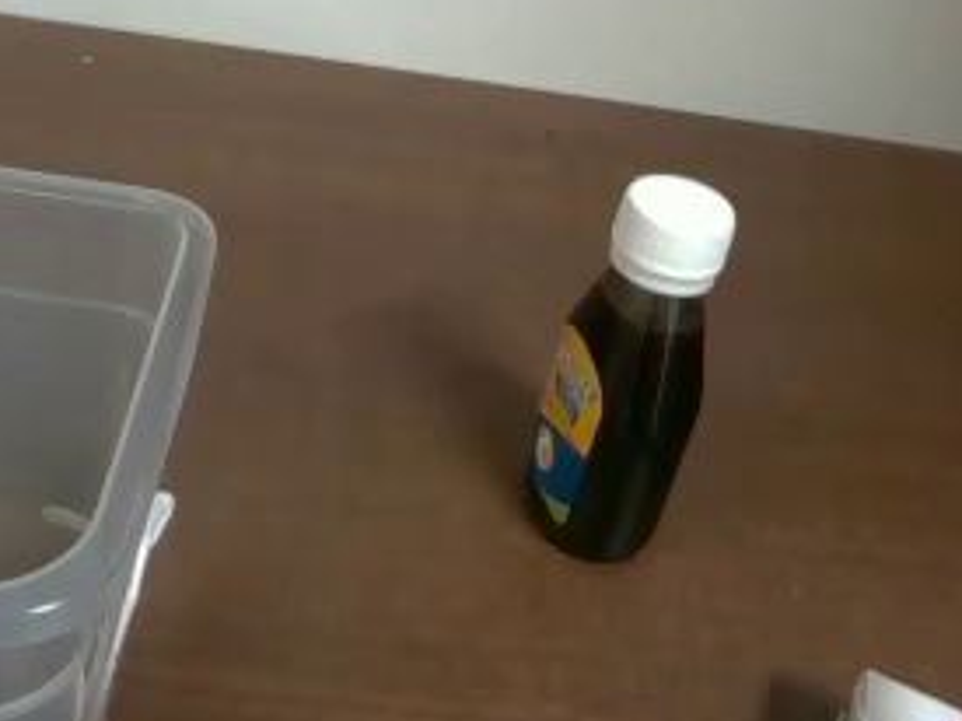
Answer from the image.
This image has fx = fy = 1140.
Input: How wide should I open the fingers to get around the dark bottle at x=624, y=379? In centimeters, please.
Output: 4.0
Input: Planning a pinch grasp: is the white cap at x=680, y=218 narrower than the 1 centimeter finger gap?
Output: no
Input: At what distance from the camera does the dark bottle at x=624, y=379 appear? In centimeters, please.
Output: 30.8
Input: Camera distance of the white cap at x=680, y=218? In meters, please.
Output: 0.294
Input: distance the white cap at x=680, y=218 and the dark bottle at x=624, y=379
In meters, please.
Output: 0.048
